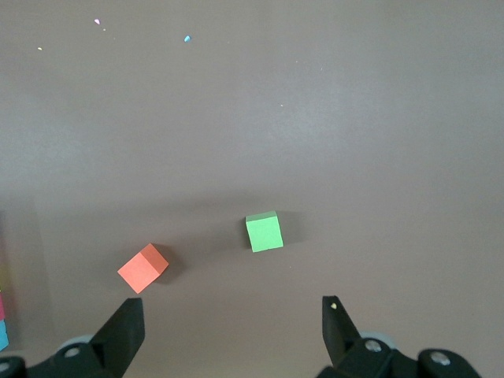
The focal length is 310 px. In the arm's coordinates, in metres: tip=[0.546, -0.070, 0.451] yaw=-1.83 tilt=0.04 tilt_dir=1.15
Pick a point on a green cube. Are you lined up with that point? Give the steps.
Green cube: pixel (263, 226)
Going straight down, the gripper lands at: (256, 195)
Offset right in the image: about 0.013 m
Offset up in the image: about -0.050 m
Image right, in the arm's axes = (cos(yaw), sin(yaw)) = (cos(-1.83), sin(-1.83)) = (-0.256, -0.967)
Image up, in the arm's axes = (-sin(yaw), cos(yaw)) = (0.967, -0.256)
Move = offset right * image right + offset up * image up = 0.013 * (-0.256, -0.967) + (-0.050) * (0.967, -0.256) = (-0.052, 0.000) m
Target = tip + move = (0.546, -0.070) + (-0.052, 0.000) = (0.494, -0.070) m
Length of the move = sqrt((-0.052)^2 + 0.000^2) = 0.052 m
Lined up (within 0.02 m)? 0.052 >= 0.02, so no
